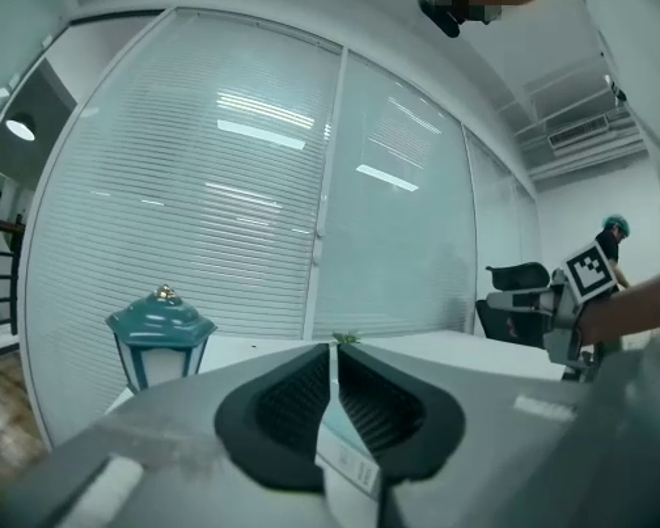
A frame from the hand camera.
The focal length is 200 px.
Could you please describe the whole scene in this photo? A gripper with dark, ribbed fingers is in the foreground, with a pale strip-like item between them and a teal lantern to the left. Behind them are large glass panels with blinds and reflections of ceiling lights. On the right, there is a black-and-white square marker near someone's arm, and a person with teal-looking hair or headwear is in the background.
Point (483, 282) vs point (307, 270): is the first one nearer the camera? No.
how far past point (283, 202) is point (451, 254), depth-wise About 33.6 centimeters further away.
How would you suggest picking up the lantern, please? Grip it gently around its body and keep it upright, taking care not to squeeze the panels too hard.
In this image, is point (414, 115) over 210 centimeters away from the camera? No.
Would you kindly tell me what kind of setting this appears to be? It appears to be an indoor, office-like room with white walls and glass partitions.
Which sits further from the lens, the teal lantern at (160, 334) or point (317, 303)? Point (317, 303) sits farther back.
